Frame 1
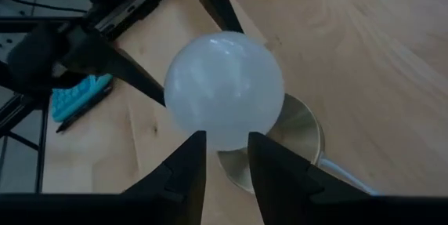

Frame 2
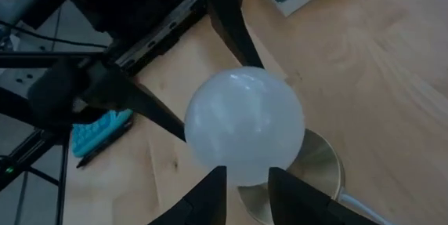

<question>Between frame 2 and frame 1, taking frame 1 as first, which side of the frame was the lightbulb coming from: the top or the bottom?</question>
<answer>the top</answer>
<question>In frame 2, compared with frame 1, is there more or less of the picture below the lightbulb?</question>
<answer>less</answer>
